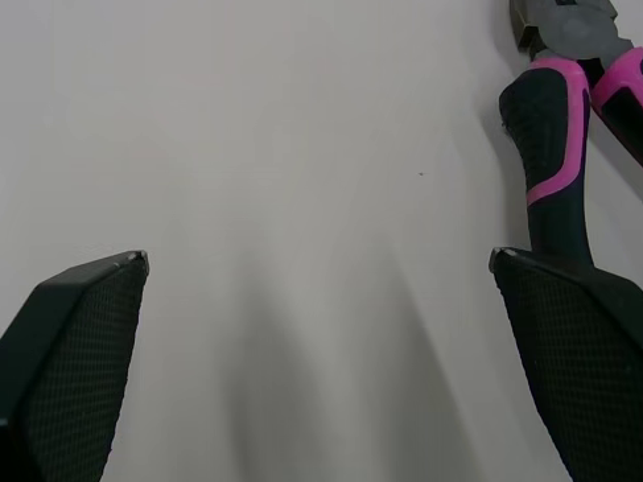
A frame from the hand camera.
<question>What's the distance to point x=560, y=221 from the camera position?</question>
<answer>Its depth is about 13.6 cm.</answer>
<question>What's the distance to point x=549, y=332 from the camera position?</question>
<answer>Its depth is about 8.5 cm.</answer>
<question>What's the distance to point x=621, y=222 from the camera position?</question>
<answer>Its depth is about 15.4 cm.</answer>
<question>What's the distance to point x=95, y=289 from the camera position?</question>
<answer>Its depth is about 7.3 cm.</answer>
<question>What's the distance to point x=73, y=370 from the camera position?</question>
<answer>Its depth is about 6.6 cm.</answer>
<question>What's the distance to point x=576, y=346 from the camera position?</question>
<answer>Its depth is about 7.8 cm.</answer>
